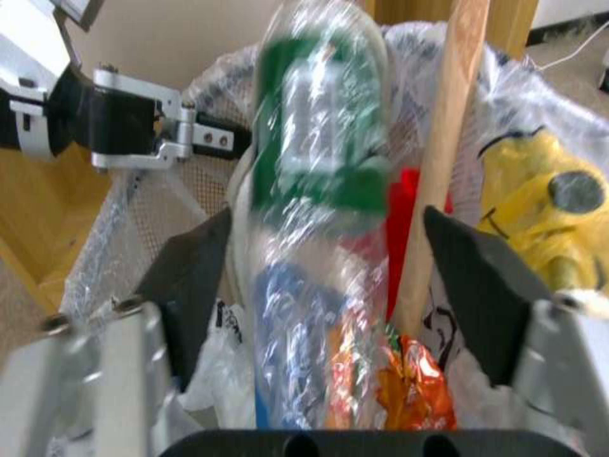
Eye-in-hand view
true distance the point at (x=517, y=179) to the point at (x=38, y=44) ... 21 centimetres
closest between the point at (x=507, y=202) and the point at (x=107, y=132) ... the point at (x=507, y=202)
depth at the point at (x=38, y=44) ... 14 centimetres
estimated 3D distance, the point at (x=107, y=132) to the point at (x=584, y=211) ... 20 centimetres
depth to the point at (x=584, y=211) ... 10 centimetres
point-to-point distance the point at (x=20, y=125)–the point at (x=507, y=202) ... 22 centimetres
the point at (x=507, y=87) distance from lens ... 13 centimetres
